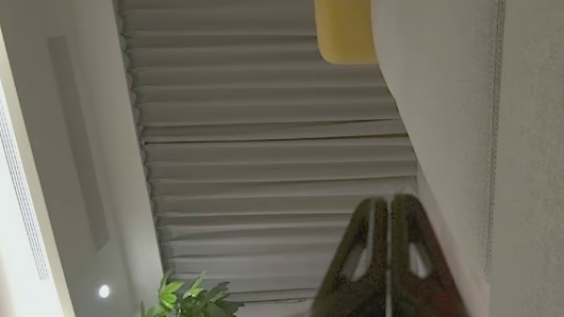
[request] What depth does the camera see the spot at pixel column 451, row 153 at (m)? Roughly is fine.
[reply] 0.7m
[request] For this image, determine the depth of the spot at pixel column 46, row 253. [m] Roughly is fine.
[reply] 3.5m
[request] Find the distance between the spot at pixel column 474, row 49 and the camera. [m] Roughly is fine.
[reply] 0.6m
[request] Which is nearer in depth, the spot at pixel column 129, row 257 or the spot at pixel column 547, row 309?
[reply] The spot at pixel column 547, row 309
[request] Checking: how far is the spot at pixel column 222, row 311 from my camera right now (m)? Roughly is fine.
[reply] 3.5m
